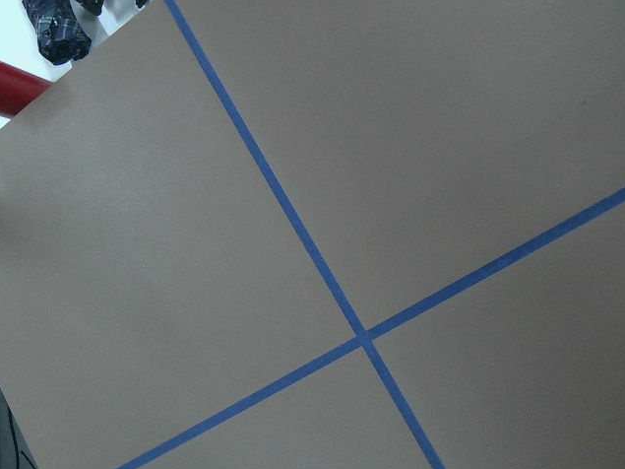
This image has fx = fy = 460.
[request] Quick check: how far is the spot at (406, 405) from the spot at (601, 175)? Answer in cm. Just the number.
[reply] 25.3
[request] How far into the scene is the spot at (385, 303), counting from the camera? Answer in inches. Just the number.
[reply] 16.2
